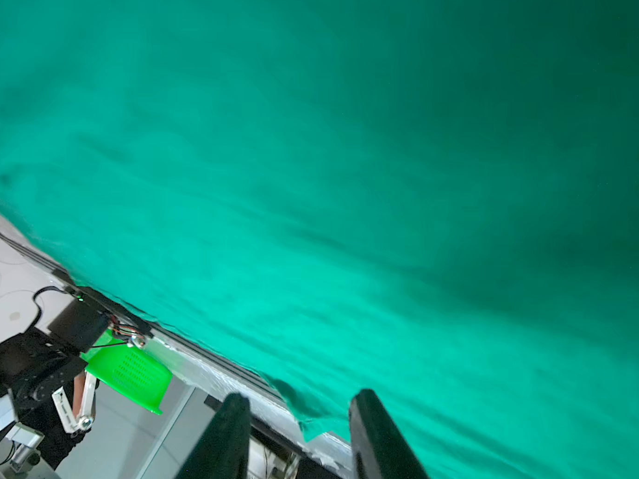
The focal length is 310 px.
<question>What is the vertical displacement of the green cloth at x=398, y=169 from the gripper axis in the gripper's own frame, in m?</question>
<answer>0.071 up</answer>
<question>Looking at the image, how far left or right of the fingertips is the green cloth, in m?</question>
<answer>0.018 right</answer>
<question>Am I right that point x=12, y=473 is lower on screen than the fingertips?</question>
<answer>yes</answer>
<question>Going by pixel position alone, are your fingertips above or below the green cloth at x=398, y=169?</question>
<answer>below</answer>
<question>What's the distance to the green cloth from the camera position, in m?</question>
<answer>0.060</answer>
